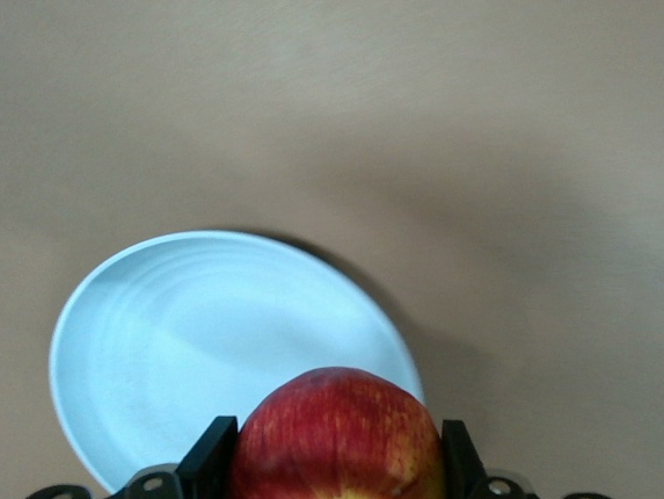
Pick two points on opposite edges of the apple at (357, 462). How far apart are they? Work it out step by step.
Actual span ≈ 6.1 cm
Edge pixels: (232, 462), (443, 462)
Span in the image = 443 − 232 = 211 px
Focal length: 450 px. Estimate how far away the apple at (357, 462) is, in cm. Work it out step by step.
Depth = focal length × actual span ÷ span in the image = 450 × 6.1 ÷ 211 = 13.0 cm
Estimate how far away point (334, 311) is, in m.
0.230
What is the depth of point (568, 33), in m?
0.190
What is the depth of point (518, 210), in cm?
21.6
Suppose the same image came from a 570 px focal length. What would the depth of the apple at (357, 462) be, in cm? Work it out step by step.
Depth = focal length × actual span ÷ span in the image = 570 × 6.1 ÷ 211 = 16.5 cm
